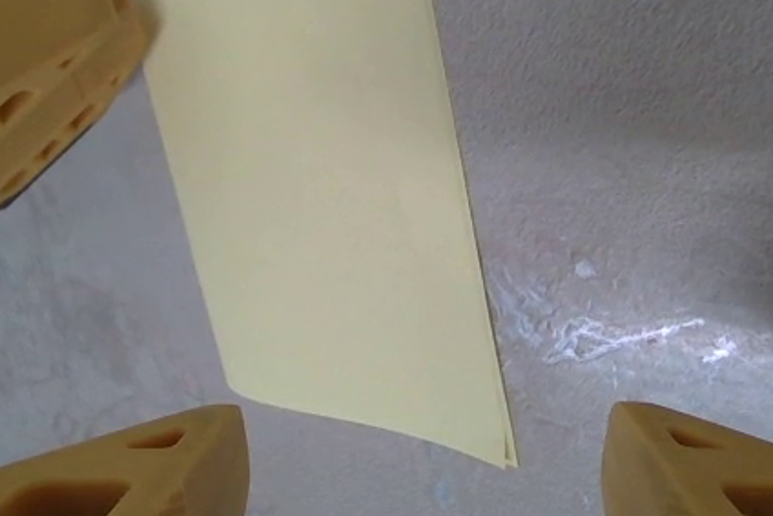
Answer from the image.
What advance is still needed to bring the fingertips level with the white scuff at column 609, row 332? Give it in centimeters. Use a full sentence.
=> The fingertips would draw level with the white scuff at column 609, row 332 after a forward move of 2.8 cm.
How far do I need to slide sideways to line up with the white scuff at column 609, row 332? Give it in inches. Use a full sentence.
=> The left/right displacement of the white scuff at column 609, row 332 relative to the tool tip is 1.2 in to the right.
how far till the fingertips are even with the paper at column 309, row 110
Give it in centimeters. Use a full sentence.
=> The fingertips would draw level with the paper at column 309, row 110 after a forward move of 7.7 cm.
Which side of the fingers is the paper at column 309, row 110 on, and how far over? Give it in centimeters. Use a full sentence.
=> I need to move sideways to line up with the paper at column 309, row 110, and the move is 2.6 cm to the left.
